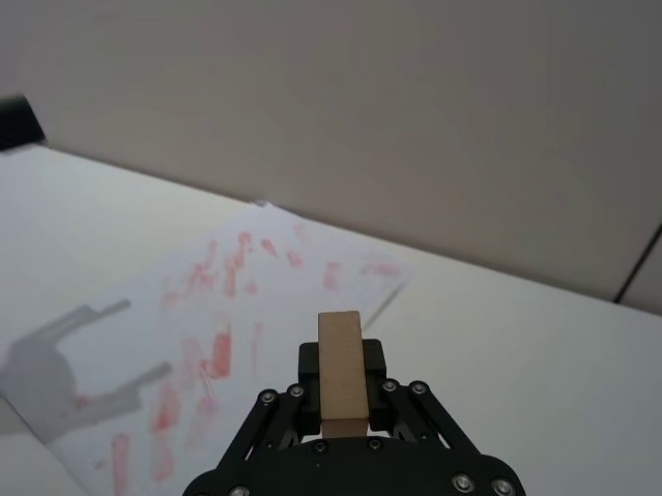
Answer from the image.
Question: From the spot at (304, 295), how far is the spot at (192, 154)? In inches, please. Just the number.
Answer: 9.5

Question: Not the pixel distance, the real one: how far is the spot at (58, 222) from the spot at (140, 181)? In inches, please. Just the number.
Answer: 4.2

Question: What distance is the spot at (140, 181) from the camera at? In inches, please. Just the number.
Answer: 20.0

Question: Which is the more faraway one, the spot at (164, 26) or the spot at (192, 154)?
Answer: spot at (192, 154)

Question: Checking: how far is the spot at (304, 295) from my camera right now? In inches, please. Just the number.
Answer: 14.3

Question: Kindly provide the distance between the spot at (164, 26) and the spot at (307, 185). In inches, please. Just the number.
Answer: 8.3

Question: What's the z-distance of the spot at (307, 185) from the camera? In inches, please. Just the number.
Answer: 17.4

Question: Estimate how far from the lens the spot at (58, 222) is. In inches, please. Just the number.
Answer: 17.1

